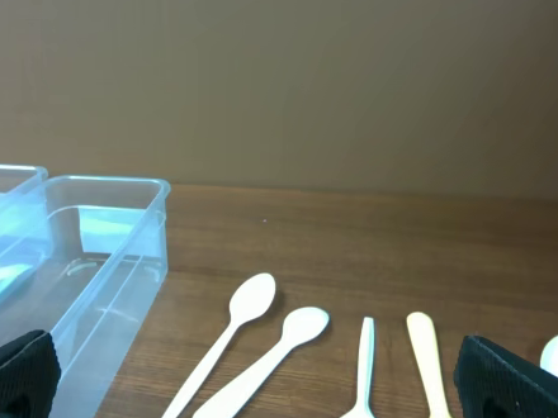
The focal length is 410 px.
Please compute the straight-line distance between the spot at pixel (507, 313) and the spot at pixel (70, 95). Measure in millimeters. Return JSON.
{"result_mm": 624}
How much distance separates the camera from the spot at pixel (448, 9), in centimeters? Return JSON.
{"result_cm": 50.9}
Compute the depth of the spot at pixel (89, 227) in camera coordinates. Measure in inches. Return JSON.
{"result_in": 16.9}
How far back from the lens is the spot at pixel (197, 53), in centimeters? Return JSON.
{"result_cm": 55.5}
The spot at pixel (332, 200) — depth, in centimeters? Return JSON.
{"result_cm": 60.4}
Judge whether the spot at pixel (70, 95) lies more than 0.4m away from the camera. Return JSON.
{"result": true}
